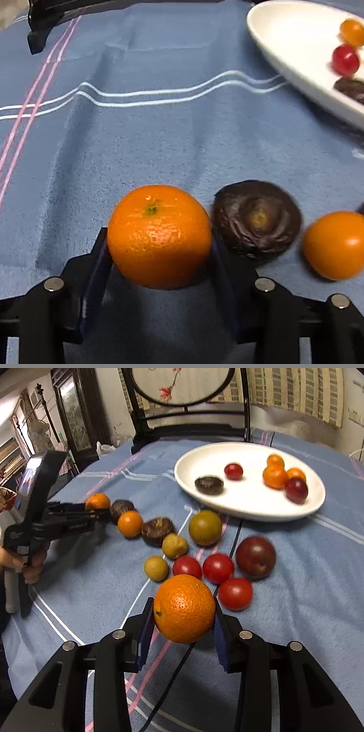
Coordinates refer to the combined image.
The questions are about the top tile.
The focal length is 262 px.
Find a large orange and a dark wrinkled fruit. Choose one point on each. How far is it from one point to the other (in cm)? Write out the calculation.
Large orange: pixel (159, 236), depth ~ 9.4 cm
Dark wrinkled fruit: pixel (257, 218), depth ~ 11.4 cm
Gap in the image plane ~ 4.6 cm
Depth gap = 11.4 - 9.4 = 2.0 cm
Total distance = sqrt(gap in the image plane**2 + depth gap**2) = sqrt(4.6**2 + 2.0**2) = 5.0 cm
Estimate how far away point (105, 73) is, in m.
0.23
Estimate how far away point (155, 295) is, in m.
0.12
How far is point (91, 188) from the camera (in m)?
0.15
